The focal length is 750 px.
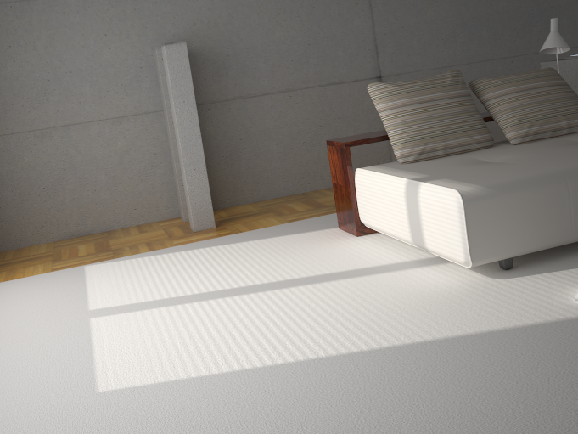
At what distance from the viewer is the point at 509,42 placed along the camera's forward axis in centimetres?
845

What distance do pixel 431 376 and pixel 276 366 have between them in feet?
2.37

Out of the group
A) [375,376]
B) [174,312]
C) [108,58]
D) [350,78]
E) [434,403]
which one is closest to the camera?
[434,403]

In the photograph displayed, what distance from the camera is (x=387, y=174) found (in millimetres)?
4984

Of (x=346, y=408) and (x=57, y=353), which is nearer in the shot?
(x=346, y=408)

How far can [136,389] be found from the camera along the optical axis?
3.43 m

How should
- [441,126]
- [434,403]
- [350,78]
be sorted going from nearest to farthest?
[434,403]
[441,126]
[350,78]

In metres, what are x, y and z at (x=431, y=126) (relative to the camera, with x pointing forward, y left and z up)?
(5.37, -1.03, 0.66)

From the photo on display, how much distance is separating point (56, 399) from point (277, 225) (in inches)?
129

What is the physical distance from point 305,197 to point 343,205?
1.91 m

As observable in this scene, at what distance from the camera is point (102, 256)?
6.32 m

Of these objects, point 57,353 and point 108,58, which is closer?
point 57,353

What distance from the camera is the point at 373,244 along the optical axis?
17.6 feet

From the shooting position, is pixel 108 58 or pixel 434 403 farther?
pixel 108 58

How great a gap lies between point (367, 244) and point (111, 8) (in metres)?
3.66

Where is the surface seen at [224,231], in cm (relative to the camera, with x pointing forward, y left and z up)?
(660, 56, -12)

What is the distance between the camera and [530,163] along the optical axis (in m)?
4.59

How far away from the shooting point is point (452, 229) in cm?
418

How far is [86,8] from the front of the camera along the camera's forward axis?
711cm

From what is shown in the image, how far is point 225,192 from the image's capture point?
776cm

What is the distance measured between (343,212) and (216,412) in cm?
297

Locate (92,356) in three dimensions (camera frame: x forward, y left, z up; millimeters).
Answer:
(3945, 1008, -708)

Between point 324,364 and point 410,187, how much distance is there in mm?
1626
